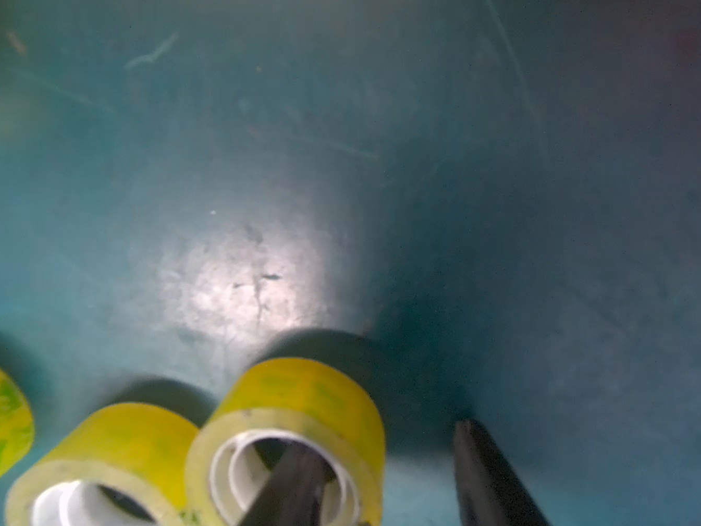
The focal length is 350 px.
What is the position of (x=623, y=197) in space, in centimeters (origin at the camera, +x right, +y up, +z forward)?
(6.1, 1.4, 7.3)

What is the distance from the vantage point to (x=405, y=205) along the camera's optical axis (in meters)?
0.080

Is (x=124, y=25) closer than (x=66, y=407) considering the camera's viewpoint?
Yes

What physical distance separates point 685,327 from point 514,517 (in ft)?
0.200

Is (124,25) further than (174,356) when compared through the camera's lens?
No

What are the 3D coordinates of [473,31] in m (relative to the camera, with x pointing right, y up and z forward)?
(0.025, 0.044, 0.069)

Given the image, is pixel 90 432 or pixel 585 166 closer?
pixel 585 166

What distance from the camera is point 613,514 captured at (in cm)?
9.5

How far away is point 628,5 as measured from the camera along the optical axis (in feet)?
0.210

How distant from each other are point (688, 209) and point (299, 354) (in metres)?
0.097

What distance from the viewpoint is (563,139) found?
0.072 meters

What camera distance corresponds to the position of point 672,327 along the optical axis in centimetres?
8.0

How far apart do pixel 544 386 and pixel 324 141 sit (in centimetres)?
7.9

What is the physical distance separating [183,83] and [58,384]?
8.6cm

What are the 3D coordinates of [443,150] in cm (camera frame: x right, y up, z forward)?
(2.1, 2.3, 7.6)

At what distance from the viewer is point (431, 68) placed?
7.2cm

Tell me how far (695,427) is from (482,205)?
0.263 feet

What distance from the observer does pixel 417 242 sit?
82 mm

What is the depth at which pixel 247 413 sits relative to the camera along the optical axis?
7.7 cm

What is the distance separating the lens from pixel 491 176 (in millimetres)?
76

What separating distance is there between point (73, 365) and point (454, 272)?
10.6cm
